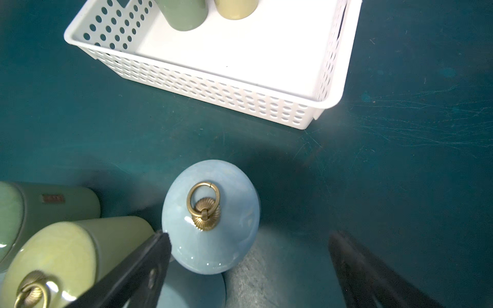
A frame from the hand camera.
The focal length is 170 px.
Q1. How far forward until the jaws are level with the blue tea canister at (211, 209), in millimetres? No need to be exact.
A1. Around 34 mm

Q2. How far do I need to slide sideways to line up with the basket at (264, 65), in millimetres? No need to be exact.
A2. Right: 27 mm

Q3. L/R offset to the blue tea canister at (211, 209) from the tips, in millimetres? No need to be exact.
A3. Left: 27 mm

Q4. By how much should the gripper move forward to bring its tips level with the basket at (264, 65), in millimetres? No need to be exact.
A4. Around 242 mm

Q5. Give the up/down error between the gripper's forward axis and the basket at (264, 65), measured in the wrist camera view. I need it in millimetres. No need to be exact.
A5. Up: 72 mm

